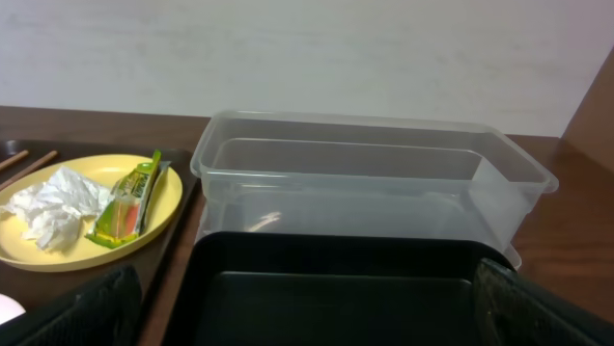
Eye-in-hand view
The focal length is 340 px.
Comparing how far the white tissue seen at column 58, row 210 and the surface at column 479, row 100 are from the camera, the nearer is the white tissue seen at column 58, row 210.
The image puts the surface at column 65, row 233 at a depth of 30 cm.
The Euclidean distance from the green wrapper seen at column 131, row 203 to the white tissue seen at column 58, row 210 measures 6 cm.
Looking through the camera, the green wrapper seen at column 131, row 203 is about 34 cm away.
